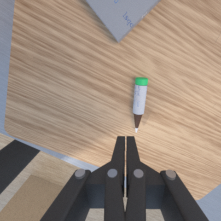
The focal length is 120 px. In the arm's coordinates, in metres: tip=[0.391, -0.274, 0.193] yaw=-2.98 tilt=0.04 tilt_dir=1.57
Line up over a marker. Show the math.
Marker: pixel (139, 99)
Going straight down, the gripper lands at: (126, 102)
Gap right in the image ≈ 0.018 m
Gap up in the image ≈ 0.009 m
Image right, in the arm's axes = (cos(yaw), sin(yaw)) = (cos(-2.98), sin(-2.98)) = (-0.987, -0.161)
Image up, in the arm's axes = (-sin(yaw), cos(yaw)) = (0.161, -0.987)
Move = gap right * image right + gap up * image up = 0.018 * (-0.987, -0.161) + 0.009 * (0.161, -0.987) = (-0.016, -0.012) m
New position = tip + move = (0.391, -0.274) + (-0.016, -0.012) = (0.375, -0.286) m
Distance to move = sqrt((-0.016)^2 + (-0.012)^2) = 0.02000 m
Already lined up (within 0.02 m)? 0.02000 >= 0.02, so no
